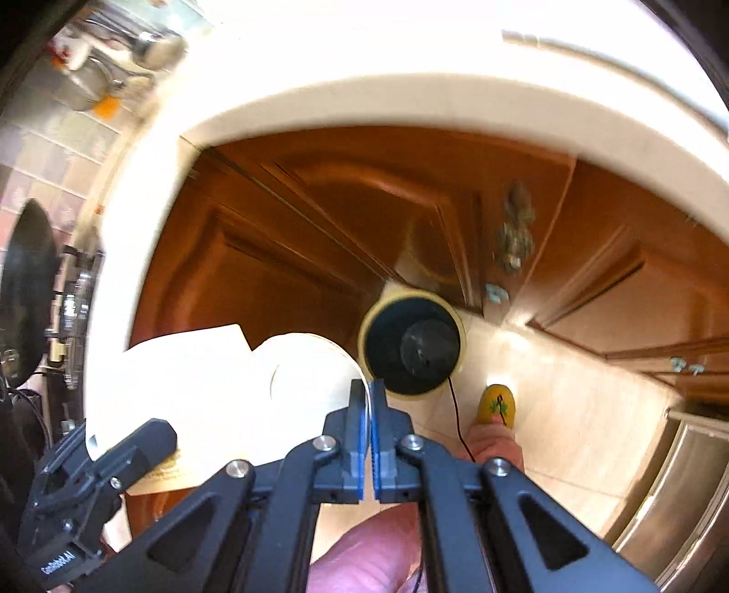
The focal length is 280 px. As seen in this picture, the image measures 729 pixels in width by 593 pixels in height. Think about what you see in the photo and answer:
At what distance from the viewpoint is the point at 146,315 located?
0.847ft

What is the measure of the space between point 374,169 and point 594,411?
33.76 inches

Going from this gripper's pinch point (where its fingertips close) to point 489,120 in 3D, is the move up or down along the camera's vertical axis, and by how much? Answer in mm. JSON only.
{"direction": "up", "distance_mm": 124}

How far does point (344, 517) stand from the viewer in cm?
79.7

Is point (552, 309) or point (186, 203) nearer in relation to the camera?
point (186, 203)

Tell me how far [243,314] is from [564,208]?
436mm

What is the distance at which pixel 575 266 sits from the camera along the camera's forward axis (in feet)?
0.661

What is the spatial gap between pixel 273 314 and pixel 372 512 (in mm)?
744

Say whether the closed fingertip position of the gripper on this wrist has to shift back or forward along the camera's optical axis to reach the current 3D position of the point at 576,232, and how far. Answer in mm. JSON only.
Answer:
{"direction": "forward", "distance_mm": 21}

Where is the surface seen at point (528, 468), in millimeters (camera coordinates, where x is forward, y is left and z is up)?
(623, -480, -458)

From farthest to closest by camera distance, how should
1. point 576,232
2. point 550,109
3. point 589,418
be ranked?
1. point 589,418
2. point 576,232
3. point 550,109

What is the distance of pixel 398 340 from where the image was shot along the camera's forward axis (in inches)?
31.91

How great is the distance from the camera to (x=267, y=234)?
0.400m

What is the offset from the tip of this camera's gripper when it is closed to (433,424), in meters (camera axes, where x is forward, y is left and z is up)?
(0.634, -0.203, -0.295)

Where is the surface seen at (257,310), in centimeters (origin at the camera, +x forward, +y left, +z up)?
(44.8, 18.2, 0.3)

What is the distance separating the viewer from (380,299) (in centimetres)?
86.6

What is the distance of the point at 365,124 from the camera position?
139 millimetres

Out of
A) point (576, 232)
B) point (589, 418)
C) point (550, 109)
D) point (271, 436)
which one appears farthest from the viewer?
point (589, 418)

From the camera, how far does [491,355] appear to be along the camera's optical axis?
2.391ft

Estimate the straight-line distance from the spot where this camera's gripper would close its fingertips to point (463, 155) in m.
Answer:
0.139

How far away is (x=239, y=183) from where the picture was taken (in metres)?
0.307

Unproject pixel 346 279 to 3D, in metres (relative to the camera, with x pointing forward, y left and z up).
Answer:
(0.651, 0.044, 0.079)

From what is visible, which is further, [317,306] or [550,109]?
[317,306]

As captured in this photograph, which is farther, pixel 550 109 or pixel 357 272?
pixel 357 272

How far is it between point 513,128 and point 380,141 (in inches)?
3.56

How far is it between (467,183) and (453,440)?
758 millimetres

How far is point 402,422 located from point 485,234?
0.204 meters
